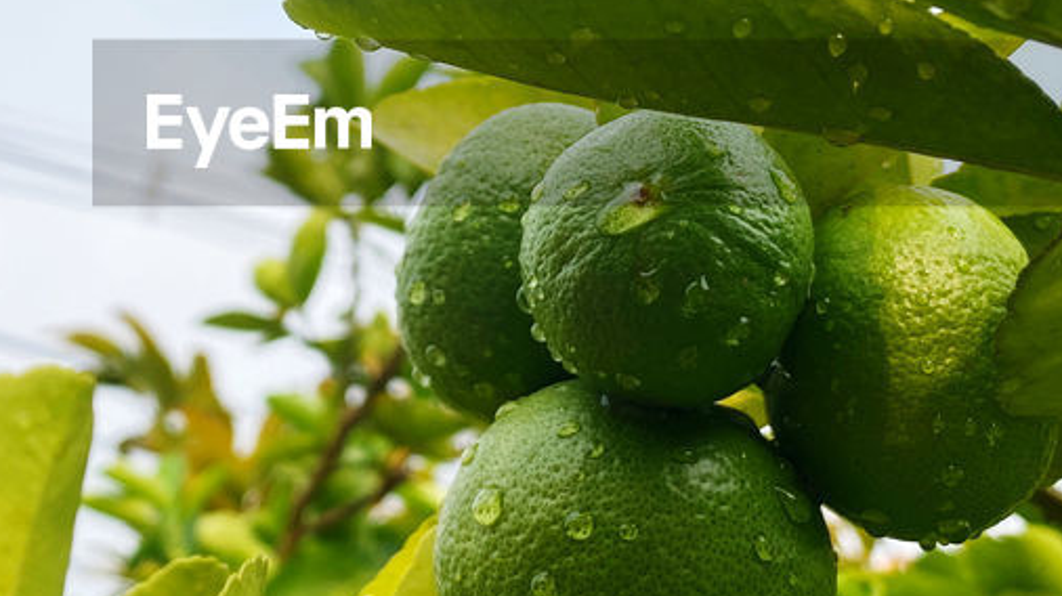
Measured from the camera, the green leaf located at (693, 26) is 20.4 centimetres away.
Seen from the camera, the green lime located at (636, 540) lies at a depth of 23.5 centimetres.
